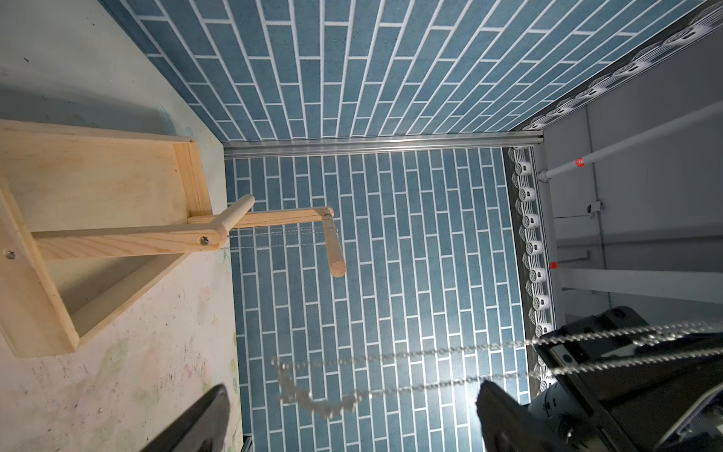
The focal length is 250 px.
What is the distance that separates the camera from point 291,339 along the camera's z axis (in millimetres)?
699

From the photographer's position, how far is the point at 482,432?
0.087m

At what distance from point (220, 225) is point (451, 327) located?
723 mm

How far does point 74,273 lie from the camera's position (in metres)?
0.227

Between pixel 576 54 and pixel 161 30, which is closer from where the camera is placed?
pixel 161 30

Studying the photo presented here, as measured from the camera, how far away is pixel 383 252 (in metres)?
0.736

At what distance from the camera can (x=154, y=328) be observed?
13.09 inches

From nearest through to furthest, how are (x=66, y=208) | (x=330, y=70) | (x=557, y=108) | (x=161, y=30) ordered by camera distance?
(x=66, y=208) → (x=161, y=30) → (x=330, y=70) → (x=557, y=108)

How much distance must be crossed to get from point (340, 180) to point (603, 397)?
65.2 centimetres

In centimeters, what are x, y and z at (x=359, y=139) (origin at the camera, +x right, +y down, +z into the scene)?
(1.6, -27.2, 71.7)

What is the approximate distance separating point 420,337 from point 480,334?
0.609ft

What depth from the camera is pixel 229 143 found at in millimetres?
664

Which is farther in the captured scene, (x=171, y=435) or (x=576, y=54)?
(x=576, y=54)

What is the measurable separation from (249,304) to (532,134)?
3.142ft

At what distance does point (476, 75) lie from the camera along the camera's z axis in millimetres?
504

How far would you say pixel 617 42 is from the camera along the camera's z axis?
0.445 meters

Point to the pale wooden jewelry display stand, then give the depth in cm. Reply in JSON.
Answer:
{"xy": [97, 187], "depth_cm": 25.9}

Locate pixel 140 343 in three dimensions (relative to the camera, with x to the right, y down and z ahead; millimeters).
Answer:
(-257, 114, 306)

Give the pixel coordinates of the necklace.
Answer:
(312, 403)
